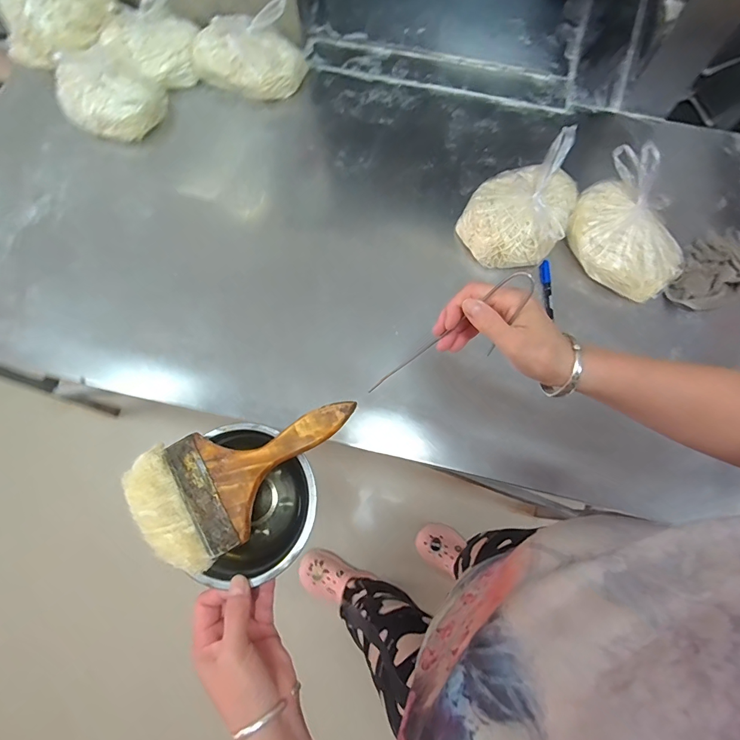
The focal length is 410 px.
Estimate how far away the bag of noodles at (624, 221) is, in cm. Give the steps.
Opposite edges: (624, 144), (624, 298)
Physical span parallel to the image plane ~ 24.2 cm
Apparent span = 298 - 144 = 154 px
Depth = focal length * physical span / apparent span = 410 * 24.2 / 154 = 64.4 cm
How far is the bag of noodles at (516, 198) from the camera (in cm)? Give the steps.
Opposite edges: (456, 223), (574, 141)
Physical span parallel to the image plane ~ 23.3 cm
Apparent span = sqrt((574 - 456)**2 + (223 - 141)**2) = 144 px
Depth = focal length * physical span / apparent span = 410 * 23.3 / 144 = 66.3 cm
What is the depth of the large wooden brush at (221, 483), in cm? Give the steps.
Opposite edges: (151, 547), (356, 402)
Physical span parallel to the image plane ~ 22.9 cm
Apparent span = sqrt((356 - 151)**2 + (547 - 402)**2) = 251 px
Depth = focal length * physical span / apparent span = 410 * 22.9 / 251 = 37.4 cm
